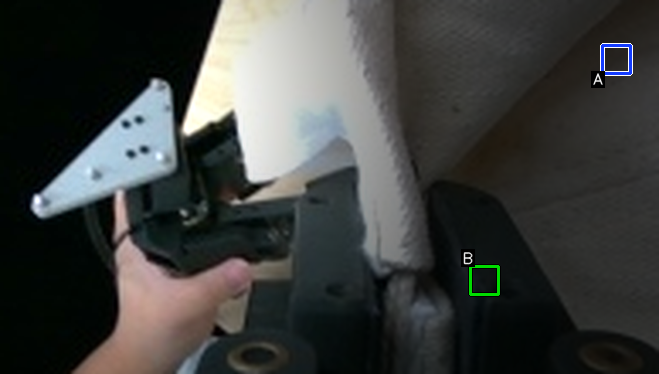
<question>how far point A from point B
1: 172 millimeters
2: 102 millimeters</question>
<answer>2</answer>
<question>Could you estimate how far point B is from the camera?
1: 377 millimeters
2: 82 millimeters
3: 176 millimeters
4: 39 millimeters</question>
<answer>2</answer>
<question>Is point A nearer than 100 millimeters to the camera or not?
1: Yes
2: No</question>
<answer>2</answer>
